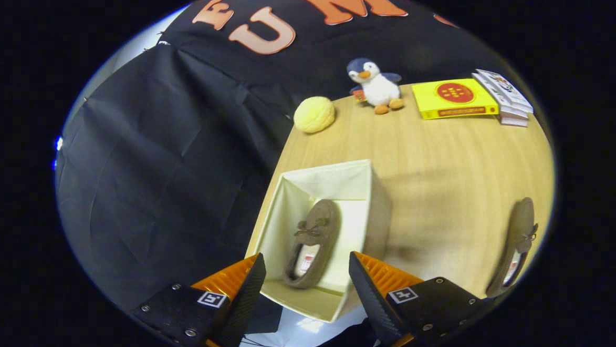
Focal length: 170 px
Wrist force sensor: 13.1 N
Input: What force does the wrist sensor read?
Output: The wrist force sensor reads 13.1 N.
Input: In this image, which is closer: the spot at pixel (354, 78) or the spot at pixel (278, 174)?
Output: spot at pixel (354, 78)
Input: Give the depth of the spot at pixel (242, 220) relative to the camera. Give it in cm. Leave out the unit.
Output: 96.1
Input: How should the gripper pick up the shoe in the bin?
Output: Reach in from above and close gently on the shoe's sides, keeping the fingers clear of the bin walls.
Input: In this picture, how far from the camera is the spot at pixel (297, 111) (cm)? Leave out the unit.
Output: 62.2
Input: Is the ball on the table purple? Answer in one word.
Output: No.
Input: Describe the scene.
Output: Two gripper fingers reach toward a table holding a bin with a brown shoe inside, and a matching shoe lies off to the right. Farther back are a ball, a plush toy and some books. Black fabric with large letters on it covers the background.
